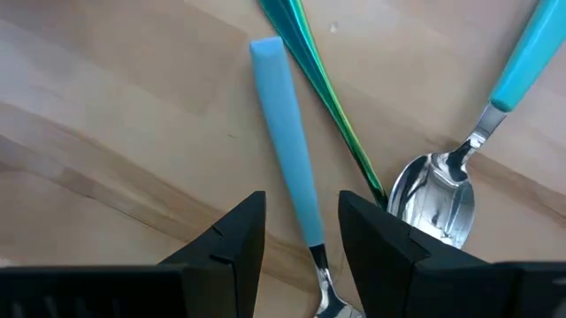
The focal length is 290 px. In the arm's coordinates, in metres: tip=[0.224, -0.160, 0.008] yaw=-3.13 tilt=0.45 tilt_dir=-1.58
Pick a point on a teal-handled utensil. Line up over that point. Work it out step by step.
Teal-handled utensil: pixel (291, 150)
Spot straight below the gripper: (305, 204)
Error right in the picture ≈ -0.006 m
Error up in the picture ≈ 0.023 m
Picture right, in the arm's axes = (cos(yaw), sin(yaw)) = (cos(-3.13), sin(-3.13)) = (-1.000, -0.012)
Picture up, in the arm's axes = (-sin(yaw), cos(yaw)) = (0.012, -1.000)
Move = error right × picture right + error up × picture up = -0.006 × (-1.000, -0.012) + 0.023 × (0.012, -1.000) = (0.006, -0.023) m
Goal = tip + move = (0.224, -0.160) + (0.006, -0.023) = (0.230, -0.183) m
Distance to move = √(0.006² + (-0.023)²) = 0.024 m
Lined up before the move (within 0.02 m)? 0.024 ≥ 0.02, so no
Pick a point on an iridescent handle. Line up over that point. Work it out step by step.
Iridescent handle: pixel (329, 102)
Spot straight below the gripper: (305, 204)
Error right in the picture ≈ 0.012 m
Error up in the picture ≈ 0.046 m
Picture right, in the arm's axes = (cos(yaw), sin(yaw)) = (cos(-3.13), sin(-3.13)) = (-1.000, -0.012)
Picture up, in the arm's axes = (-sin(yaw), cos(yaw)) = (0.012, -1.000)
Move = error right × picture right + error up × picture up = 0.012 × (-1.000, -0.012) + 0.046 × (0.012, -1.000) = (-0.011, -0.046) m
Goal = tip + move = (0.224, -0.160) + (-0.011, -0.046) = (0.213, -0.206) m
Distance to move = √((-0.011)² + (-0.046)²) = 0.047 m
Lined up before the move (within 0.02 m)? 0.047 ≥ 0.02, so no
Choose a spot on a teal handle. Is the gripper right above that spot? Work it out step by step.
Teal handle: pixel (529, 61)
Spot straight below the gripper: (305, 204)
Error right in the picture ≈ 0.099 m
Error up in the picture ≈ 0.063 m
Picture right, in the arm's axes = (cos(yaw), sin(yaw)) = (cos(-3.13), sin(-3.13)) = (-1.000, -0.012)
Picture up, in the arm's axes = (-sin(yaw), cos(yaw)) = (0.012, -1.000)
Move = error right × picture right + error up × picture up = 0.099 × (-1.000, -0.012) + 0.063 × (0.012, -1.000) = (-0.098, -0.064) m
Goal = tip + move = (0.224, -0.160) + (-0.098, -0.064) = (0.126, -0.224) m
Distance to move = √((-0.098)² + (-0.064)²) = 0.117 m
Lined up (within 0.02 m)? 0.117 ≥ 0.02, so no
